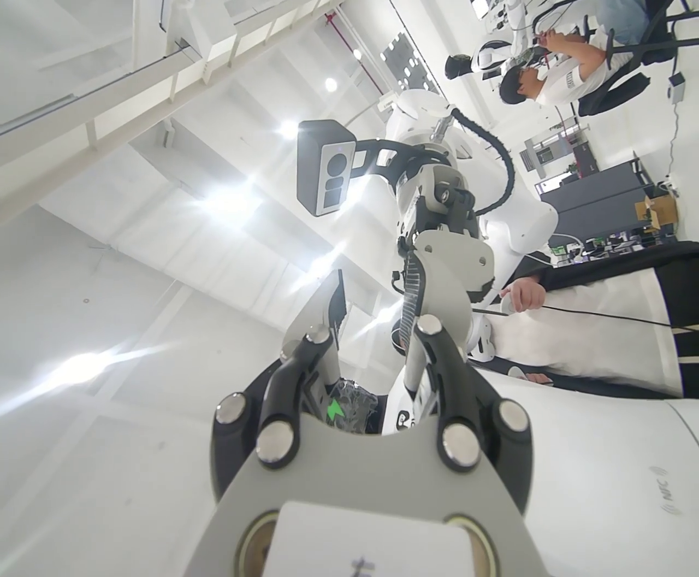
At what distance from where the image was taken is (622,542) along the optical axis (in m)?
0.256

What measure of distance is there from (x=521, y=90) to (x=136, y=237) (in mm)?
5862

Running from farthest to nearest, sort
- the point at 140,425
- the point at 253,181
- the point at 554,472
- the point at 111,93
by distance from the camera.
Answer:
the point at 253,181
the point at 140,425
the point at 111,93
the point at 554,472

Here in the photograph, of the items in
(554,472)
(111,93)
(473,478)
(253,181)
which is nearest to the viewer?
(473,478)

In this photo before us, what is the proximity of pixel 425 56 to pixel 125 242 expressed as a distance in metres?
7.855

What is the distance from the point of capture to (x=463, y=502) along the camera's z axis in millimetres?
52

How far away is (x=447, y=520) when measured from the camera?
50 mm

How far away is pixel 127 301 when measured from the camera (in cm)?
425.7

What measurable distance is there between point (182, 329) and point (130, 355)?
2.648ft

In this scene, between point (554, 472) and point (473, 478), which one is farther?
point (554, 472)

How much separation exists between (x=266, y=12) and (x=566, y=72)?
6.056m

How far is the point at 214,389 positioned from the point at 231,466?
5.994 meters

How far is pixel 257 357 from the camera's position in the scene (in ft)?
16.915

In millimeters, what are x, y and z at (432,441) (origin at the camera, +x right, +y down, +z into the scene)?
(15, 43, 60)

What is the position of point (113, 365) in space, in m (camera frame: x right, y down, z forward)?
(-4.369, 1.628, 4.127)

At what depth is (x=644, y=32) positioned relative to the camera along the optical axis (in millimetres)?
1405

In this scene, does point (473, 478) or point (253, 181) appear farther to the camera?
point (253, 181)

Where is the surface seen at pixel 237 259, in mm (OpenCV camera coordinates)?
(-2923, -221, 5330)

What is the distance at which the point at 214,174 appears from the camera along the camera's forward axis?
533.6 centimetres

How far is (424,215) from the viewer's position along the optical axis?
192mm

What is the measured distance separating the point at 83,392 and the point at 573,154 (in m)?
10.494

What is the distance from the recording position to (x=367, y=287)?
23.767 feet
